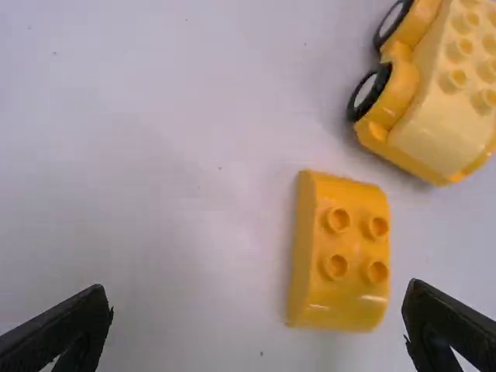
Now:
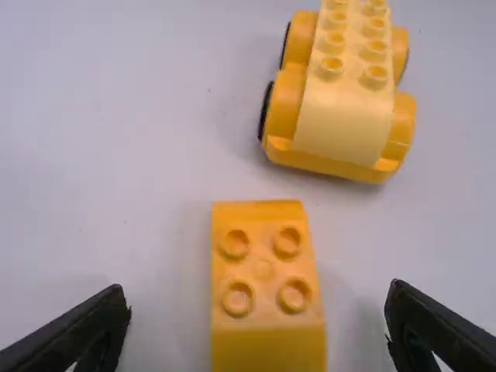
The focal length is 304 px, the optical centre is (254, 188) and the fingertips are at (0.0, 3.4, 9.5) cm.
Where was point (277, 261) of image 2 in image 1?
[363, 240]
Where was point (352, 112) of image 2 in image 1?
[455, 128]
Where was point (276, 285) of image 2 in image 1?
[362, 260]
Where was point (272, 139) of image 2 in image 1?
[373, 126]
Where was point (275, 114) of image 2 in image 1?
[384, 103]
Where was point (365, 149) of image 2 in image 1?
[451, 163]
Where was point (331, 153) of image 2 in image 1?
[420, 155]
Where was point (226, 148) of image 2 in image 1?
[314, 112]
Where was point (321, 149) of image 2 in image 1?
[413, 150]
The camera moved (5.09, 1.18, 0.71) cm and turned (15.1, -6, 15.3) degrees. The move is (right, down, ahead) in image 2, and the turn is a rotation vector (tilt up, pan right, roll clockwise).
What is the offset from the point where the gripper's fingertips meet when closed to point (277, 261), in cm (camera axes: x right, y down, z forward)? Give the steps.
In image 1: (363, 240)
Lens distortion: small
With the camera's turn undone = (363, 240) rotated by (-15.1, 6, -15.3) degrees = (433, 292)
Disparity in x = 433 − 277 = 156 px
Pixels from centre = 433 − 254 = 179 px
Depth = (focal length × move right − pixels from centre × move ahead) ÷ disparity = (304 × 5.09 − 179 × 0.71) ÷ 156 = (1547.36 − 127.09) ÷ 156 = 1420.27 ÷ 156 = 9.1 cm
Right of the camera = (x − centre x) × depth ÷ focal length = (277 − 254) × 9.1 ÷ 304 = 0.7 cm
Down from the camera = (y − centre y) × depth ÷ focal length = (261 − 188) × 9.1 ÷ 304 = 2.2 cm
Offset = (right, down, depth) − fingertips = (0.7, 2.2, 9.1) − (0.0, 3.4, 9.5) = (0.7, -1.2, -0.4) cm
Between the fingers? maybe
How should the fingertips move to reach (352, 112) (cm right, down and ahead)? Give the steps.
In image 1: (455, 128)
Lens distortion: small
With the camera's turn undone = (455, 128) rotated by (-15.1, 6, -15.3) degrees = (481, 150)
Disparity in x = 481 − 352 = 129 px
Pixels from centre = 481 − 254 = 227 px
Depth = (focal length × move right − pixels from centre × move ahead) ÷ disparity = (304 × 5.09 − 227 × 0.71) ÷ 129 = (1547.36 − 161.17) ÷ 129 = 1386.19 ÷ 129 = 10.7 cm
Right of the camera = (x − centre x) × depth ÷ focal length = (352 − 254) × 10.7 ÷ 304 = 3.4 cm
Down from the camera = (y − centre y) × depth ÷ focal length = (112 − 188) × 10.7 ÷ 304 = -2.7 cm
Offset = (right, down, depth) − fingertips = (3.4, -2.7, 10.7) − (0.0, 3.4, 9.5) = (3.4, -6.1, 1.2) cm
Between the fingers? no
